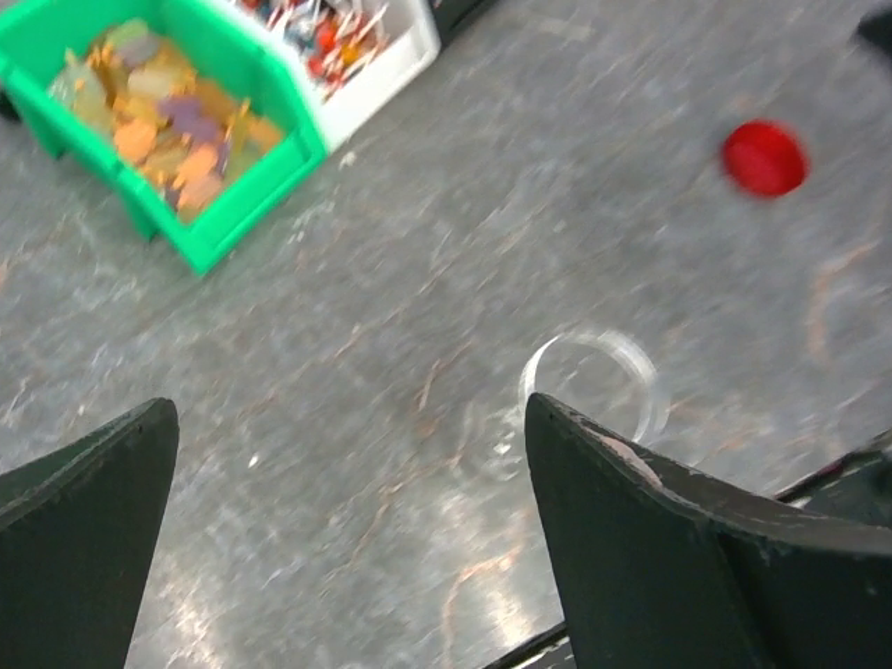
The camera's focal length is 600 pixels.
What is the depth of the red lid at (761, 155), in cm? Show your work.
Physical size ≈ 6.2 cm
Edge pixels: (745, 125), (783, 194)
Apparent size = sqrt((783 - 745)^2 + (194 - 125)^2) = 79 px
Distance from the camera = focal length * physical size / apparent size = 600 * 6.2 / 79 = 47.1 cm
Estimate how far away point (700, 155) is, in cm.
46.9
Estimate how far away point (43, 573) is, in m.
0.08
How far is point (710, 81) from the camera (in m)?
0.49
